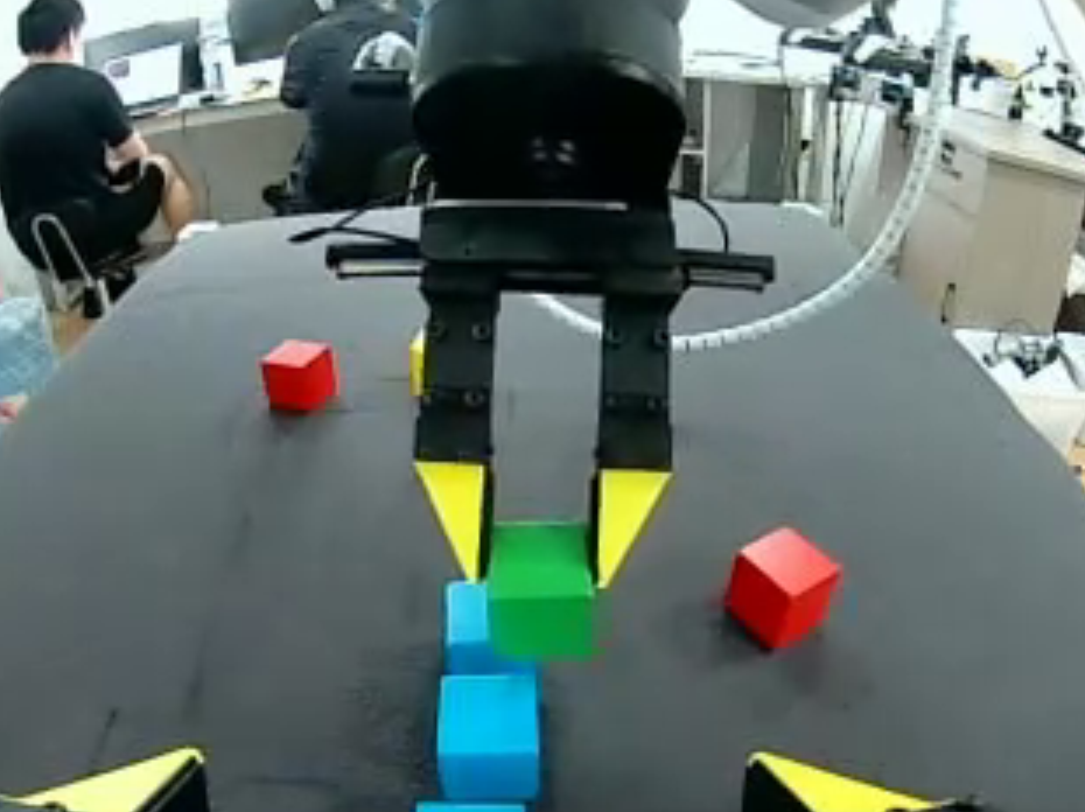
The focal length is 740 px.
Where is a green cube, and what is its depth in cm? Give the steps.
Pixel: (544, 568)
Edge pixels: (540, 523), (540, 659)
Apparent span = 659 - 523 = 136 px
Actual span ≈ 4.2 cm
Distance = focal length × actual span / apparent span = 740 × 4.2 / 136 = 22.9 cm
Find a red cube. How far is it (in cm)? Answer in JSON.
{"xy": [782, 586], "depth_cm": 25.0}
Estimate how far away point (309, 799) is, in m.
0.228
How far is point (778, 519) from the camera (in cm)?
32.3
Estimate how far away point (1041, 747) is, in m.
0.209
